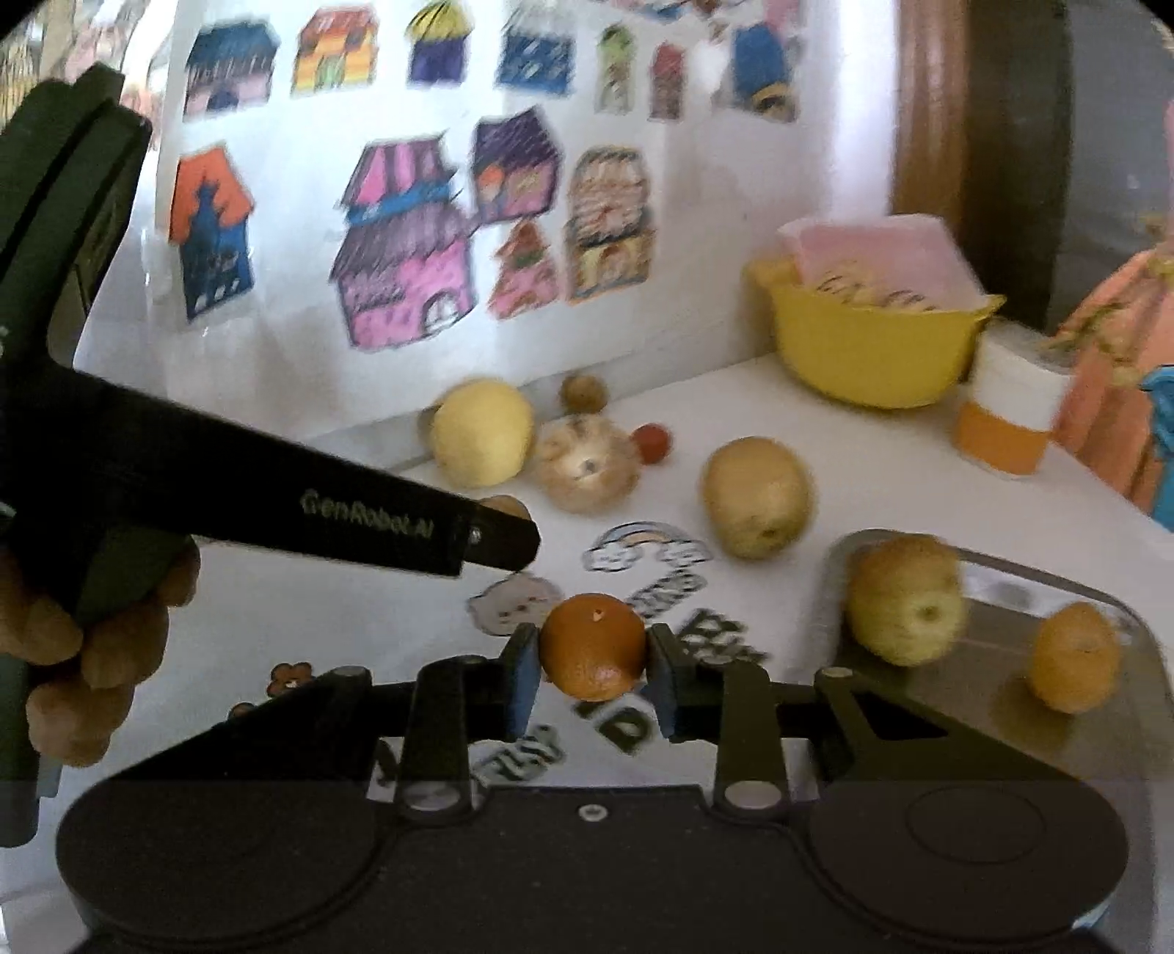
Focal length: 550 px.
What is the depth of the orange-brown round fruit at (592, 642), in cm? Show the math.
Physical size ~ 2.6 cm
Endpoints: (592, 594), (592, 701)
Apparent size = 701 - 594 = 107 px
Distance = focal length * physical size / apparent size = 550 * 2.6 / 107 = 13.4 cm
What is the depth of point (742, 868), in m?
0.044
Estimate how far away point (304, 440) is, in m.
0.256
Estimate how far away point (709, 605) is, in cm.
23.2
